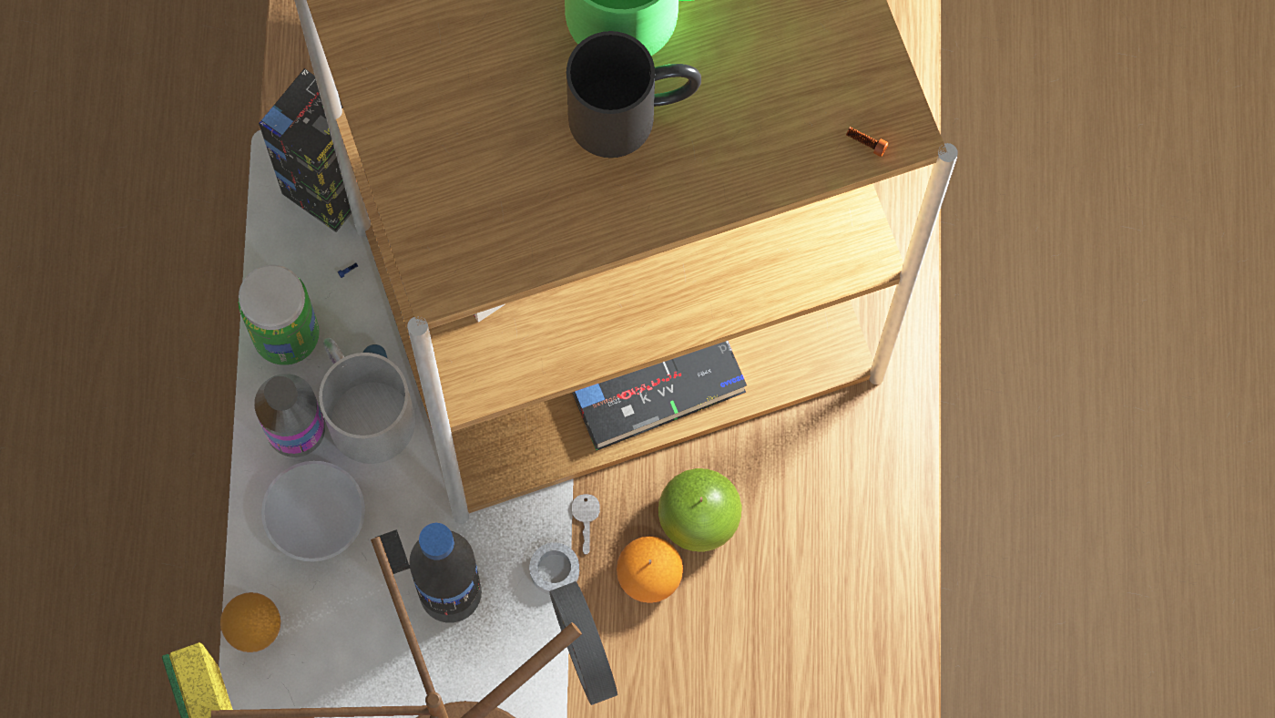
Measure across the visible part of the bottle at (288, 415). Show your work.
Physical span ≈ 5.6 cm
Edges: (262, 426), (318, 404)
Span in pixels = √((318 − 262)² + (426 − 404)²) = 60 px
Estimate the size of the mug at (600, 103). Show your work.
Physical span ≈ 8.7 cm
Edges: (572, 132), (649, 54)
Span in pixels = √((649 − 572)² + (132 − 54)²) = 110 px
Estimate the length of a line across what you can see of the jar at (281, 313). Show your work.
Physical span ≈ 6.5 cm
Edges: (246, 325), (311, 303)
Span in pixels = √((311 − 246)² + (325 − 303)²) = 69 px
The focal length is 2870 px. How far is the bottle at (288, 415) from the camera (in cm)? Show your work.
Distance from the camera = focal length × physical span / span in pixels = 2870 × 5.6 / 60 = 267.9 cm
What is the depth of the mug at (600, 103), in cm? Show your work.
Distance from the camera = focal length × physical span / span in pixels = 2870 × 8.7 / 110 = 227.0 cm
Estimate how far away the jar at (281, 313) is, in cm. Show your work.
Distance from the camera = focal length × physical span / span in pixels = 2870 × 6.5 / 69 = 270.4 cm
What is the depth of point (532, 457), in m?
2.776
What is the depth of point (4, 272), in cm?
374.6
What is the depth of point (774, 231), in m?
2.517
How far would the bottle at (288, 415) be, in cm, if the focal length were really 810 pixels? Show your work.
Distance from the camera = focal length × physical span / span in pixels = 810 × 5.6 / 60 = 75.6 cm
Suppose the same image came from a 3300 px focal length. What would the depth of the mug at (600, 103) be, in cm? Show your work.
Distance from the camera = focal length × physical span / span in pixels = 3300 × 8.7 / 110 = 261.0 cm
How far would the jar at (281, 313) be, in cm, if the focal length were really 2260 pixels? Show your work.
Distance from the camera = focal length × physical span / span in pixels = 2260 × 6.5 / 69 = 212.9 cm
